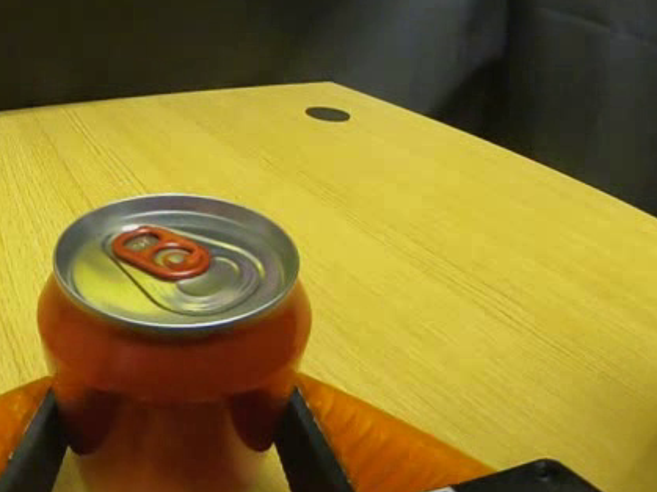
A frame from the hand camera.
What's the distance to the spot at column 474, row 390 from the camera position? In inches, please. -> 8.4
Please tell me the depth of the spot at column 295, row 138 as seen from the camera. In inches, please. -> 17.7
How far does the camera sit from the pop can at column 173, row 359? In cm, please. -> 8.9
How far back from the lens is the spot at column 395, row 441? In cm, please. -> 11.4
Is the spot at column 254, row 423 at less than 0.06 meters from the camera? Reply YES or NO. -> NO.
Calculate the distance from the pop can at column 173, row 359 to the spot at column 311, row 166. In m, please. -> 0.324
